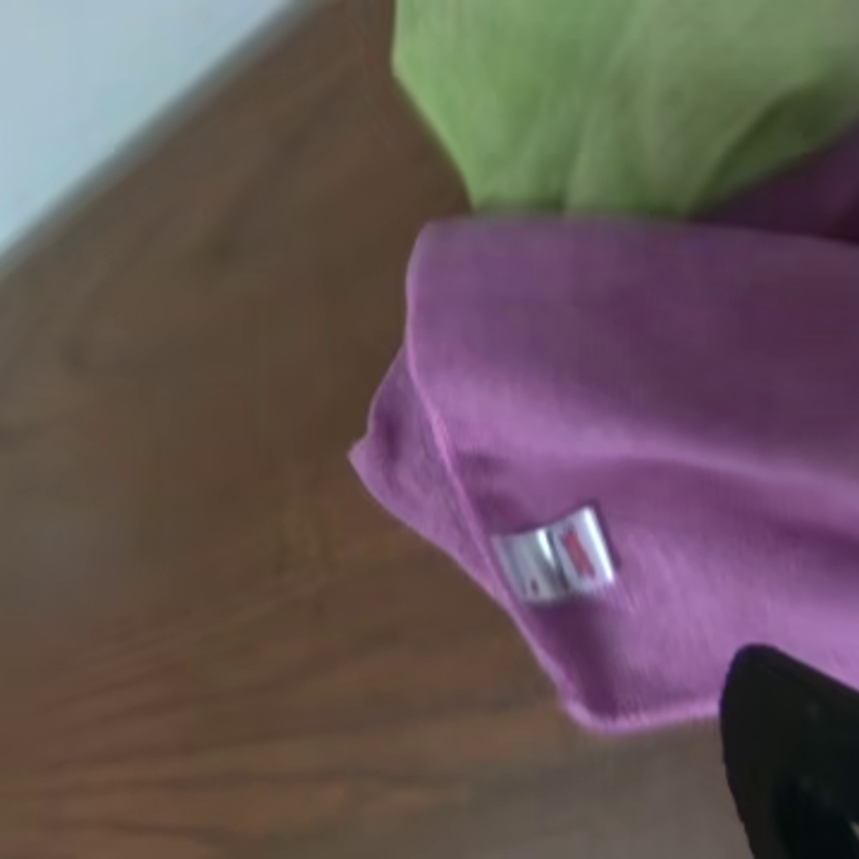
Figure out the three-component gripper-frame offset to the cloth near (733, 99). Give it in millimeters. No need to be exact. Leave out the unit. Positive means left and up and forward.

-108, 65, 158

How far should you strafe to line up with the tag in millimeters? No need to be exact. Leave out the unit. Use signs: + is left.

-64

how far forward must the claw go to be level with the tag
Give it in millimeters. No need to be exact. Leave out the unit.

116

